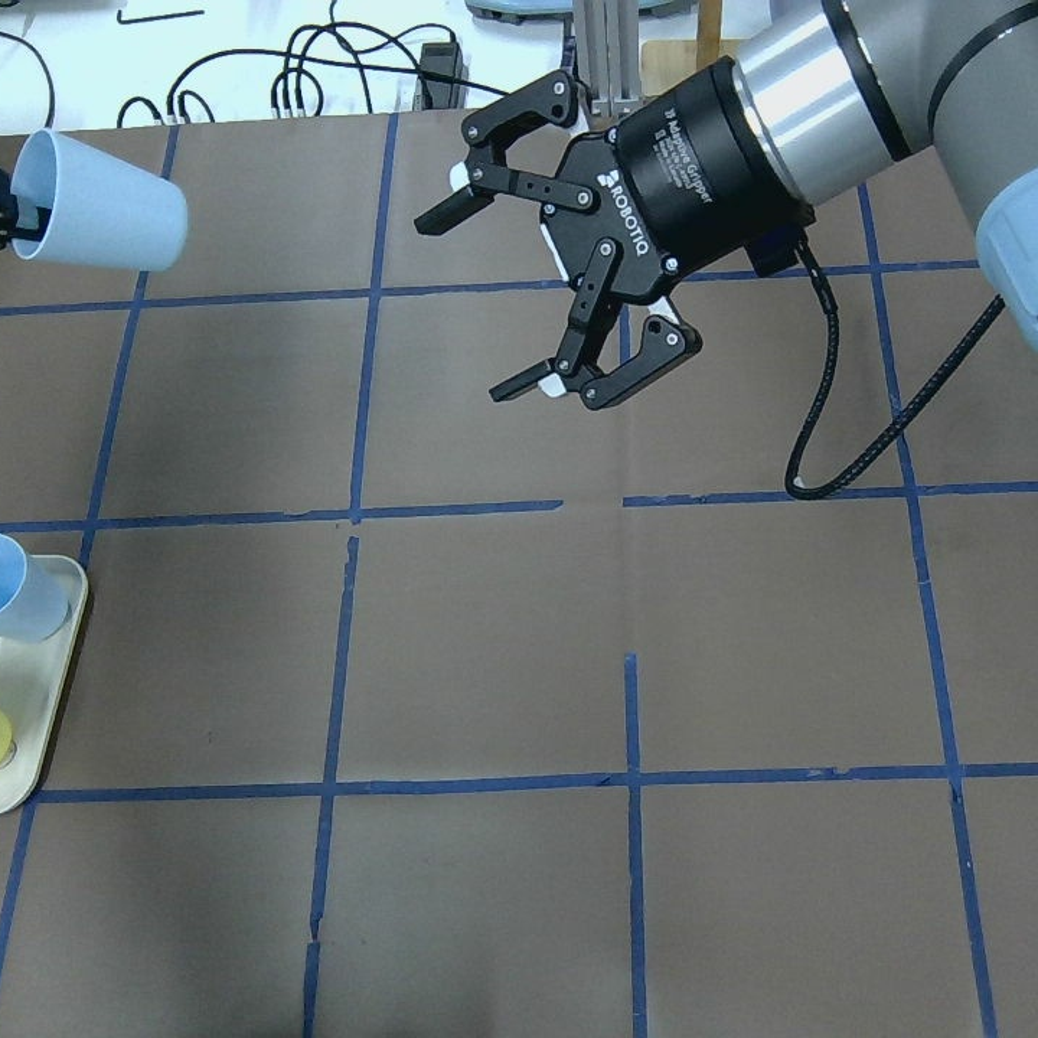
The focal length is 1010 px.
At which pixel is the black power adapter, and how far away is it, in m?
(441, 81), 1.185 m
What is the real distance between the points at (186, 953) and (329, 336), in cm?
55.2
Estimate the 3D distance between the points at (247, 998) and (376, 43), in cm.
105.4
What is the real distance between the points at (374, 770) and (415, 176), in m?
0.609
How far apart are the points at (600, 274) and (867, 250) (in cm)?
60.4
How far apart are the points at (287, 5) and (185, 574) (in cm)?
81.8
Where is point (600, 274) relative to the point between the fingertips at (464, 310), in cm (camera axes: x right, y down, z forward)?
6.9, -0.6, -4.9
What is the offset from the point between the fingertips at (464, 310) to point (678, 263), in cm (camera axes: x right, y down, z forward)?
10.4, -0.9, -6.0
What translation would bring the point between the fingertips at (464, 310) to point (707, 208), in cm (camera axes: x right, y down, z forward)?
11.4, -2.6, -8.4
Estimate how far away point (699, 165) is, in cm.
41.7
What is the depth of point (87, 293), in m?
1.014
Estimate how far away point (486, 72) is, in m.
1.205
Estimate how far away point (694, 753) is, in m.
0.793
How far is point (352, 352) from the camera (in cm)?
96.2
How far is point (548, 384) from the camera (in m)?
0.490
